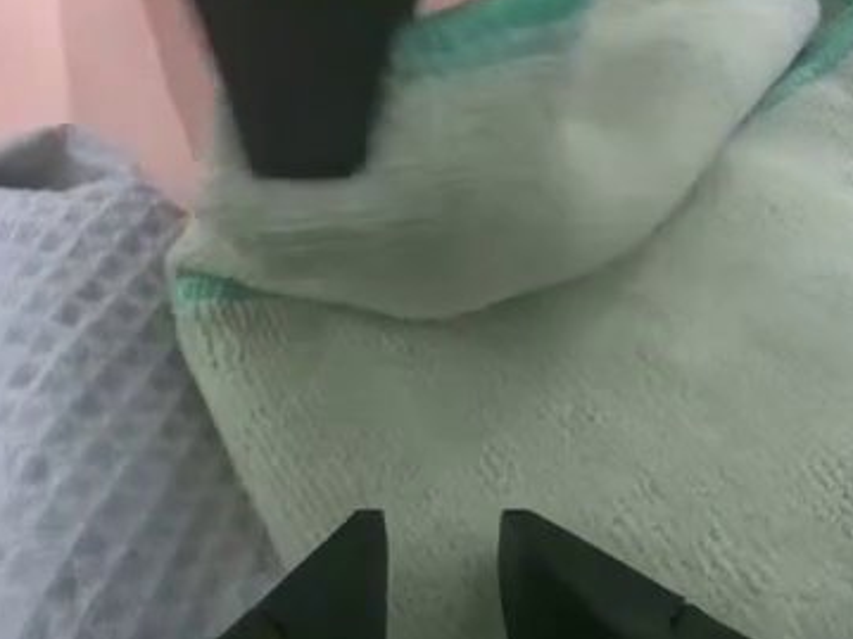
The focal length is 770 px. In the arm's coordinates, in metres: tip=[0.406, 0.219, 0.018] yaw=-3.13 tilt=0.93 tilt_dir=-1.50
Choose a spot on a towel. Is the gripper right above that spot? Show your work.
Towel: pixel (690, 305)
Spot straight below the gripper: (442, 580)
Offset right in the image ~ 0.051 m
Offset up in the image ~ 0.053 m
Image right, in the arm's axes = (cos(yaw), sin(yaw)) = (cos(-3.13), sin(-3.13)) = (-1.000, -0.012)
Image up, in the arm's axes = (-sin(yaw), cos(yaw)) = (0.012, -1.000)
Move = offset right * image right + offset up * image up = 0.051 * (-1.000, -0.012) + 0.053 * (0.012, -1.000) = (-0.050, -0.054) m
New position = tip + move = (0.406, 0.219) + (-0.050, -0.054) = (0.356, 0.165) m
Length of the move = sqrt((-0.050)**2 + (-0.054)**2) = 0.074 m
Lined up (within 0.02 m)? 0.074 >= 0.02, so no
